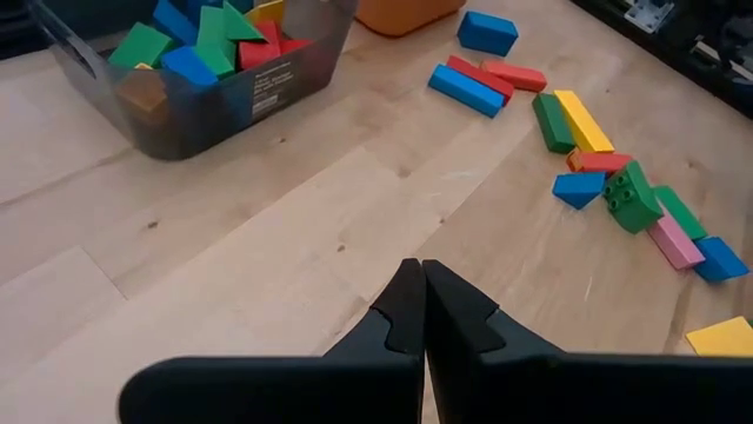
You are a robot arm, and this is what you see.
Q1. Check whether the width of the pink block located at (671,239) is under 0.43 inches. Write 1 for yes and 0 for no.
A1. 0

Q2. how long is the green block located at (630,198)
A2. Based on the photo, the length of the green block located at (630,198) is estimated at 2.1 inches.

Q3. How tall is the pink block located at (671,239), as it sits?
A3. As it sits, the pink block located at (671,239) is 0.7 inches tall.

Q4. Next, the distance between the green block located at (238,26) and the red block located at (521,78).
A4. Between the green block located at (238,26) and the red block located at (521,78), the distance is 11.6 inches.

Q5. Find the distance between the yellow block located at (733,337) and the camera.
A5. Relative to the camera, the yellow block located at (733,337) sits at a depth of 11.9 inches.

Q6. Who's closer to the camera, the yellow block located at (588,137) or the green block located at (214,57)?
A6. Out of the yellow block located at (588,137) and the green block located at (214,57), closest to the camera is the green block.

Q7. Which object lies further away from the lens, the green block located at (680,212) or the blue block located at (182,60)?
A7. Depth comparison of the green block located at (680,212) and the blue block located at (182,60): the farther is the green block.

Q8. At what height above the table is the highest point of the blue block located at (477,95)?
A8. The top of the blue block located at (477,95) is 0.6 inches above the table.

